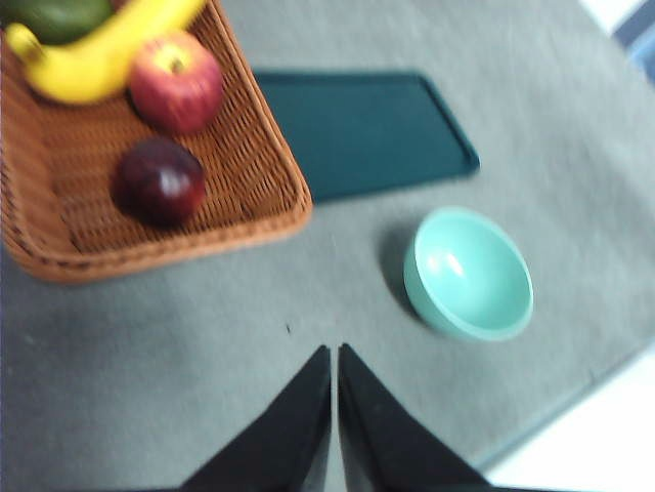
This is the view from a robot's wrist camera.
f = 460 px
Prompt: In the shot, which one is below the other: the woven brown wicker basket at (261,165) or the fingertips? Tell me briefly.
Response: In the shot, the fingertips are below the woven brown wicker basket at (261,165).

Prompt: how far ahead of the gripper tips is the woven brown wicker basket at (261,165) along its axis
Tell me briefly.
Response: 272 mm more.

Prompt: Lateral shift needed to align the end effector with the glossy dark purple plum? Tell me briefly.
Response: My estimate is 117 mm to the left.

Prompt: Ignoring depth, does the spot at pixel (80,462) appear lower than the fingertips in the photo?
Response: Yes.

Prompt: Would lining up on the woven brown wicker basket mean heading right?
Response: no

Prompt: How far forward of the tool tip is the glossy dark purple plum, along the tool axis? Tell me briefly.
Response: 199 mm from the fingertips.

